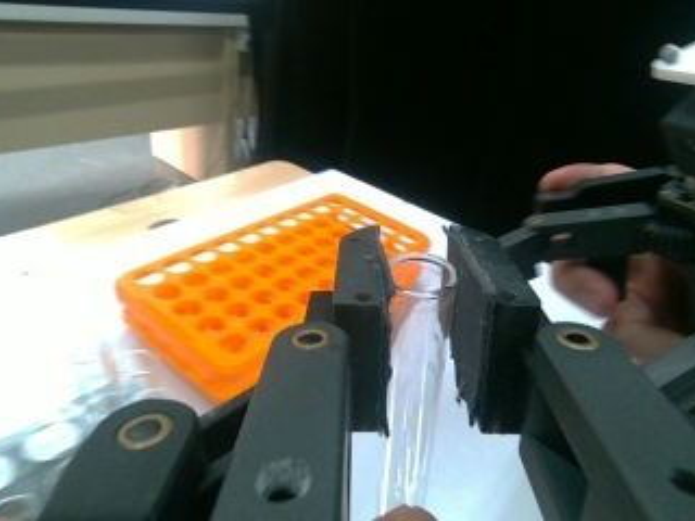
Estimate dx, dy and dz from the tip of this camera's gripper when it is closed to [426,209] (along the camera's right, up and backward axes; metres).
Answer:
(0.211, 0.146, -1.214)

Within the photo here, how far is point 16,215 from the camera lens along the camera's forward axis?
5.604 feet

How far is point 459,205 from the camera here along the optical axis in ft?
4.081

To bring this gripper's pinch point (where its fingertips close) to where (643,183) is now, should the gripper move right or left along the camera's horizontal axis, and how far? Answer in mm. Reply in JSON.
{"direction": "right", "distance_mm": 117}

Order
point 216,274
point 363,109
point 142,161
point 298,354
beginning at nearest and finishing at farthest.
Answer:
1. point 298,354
2. point 216,274
3. point 363,109
4. point 142,161

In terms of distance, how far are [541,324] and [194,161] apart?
2.155 meters

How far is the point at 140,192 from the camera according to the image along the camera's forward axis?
6.434 ft

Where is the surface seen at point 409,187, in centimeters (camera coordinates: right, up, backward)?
(18.0, 20.9, -135.2)

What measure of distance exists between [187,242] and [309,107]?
3.672 feet

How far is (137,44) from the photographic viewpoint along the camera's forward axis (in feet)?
4.941

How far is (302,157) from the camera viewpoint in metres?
1.570

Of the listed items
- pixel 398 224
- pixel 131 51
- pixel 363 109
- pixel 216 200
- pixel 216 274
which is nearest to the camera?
pixel 216 274

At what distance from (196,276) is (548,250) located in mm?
243

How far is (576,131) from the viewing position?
98.6 cm

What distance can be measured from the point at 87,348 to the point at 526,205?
100.9 cm

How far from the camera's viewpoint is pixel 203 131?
194.6 centimetres

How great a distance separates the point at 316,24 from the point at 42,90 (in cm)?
81.1

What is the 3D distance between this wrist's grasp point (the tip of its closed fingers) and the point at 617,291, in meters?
0.143

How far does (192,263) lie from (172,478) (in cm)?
31.7

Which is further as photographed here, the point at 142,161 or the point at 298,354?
the point at 142,161

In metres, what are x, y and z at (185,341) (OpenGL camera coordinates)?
(-0.097, -0.049, -0.289)

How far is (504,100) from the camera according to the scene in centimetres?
107.6

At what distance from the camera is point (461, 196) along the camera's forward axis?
4.047ft

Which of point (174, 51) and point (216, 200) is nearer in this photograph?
point (216, 200)

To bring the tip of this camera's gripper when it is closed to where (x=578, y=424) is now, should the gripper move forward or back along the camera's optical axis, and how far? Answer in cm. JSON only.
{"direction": "back", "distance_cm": 5.3}

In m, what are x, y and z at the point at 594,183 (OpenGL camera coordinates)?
(0.112, 0.035, -0.209)

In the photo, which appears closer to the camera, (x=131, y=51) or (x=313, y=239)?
(x=313, y=239)
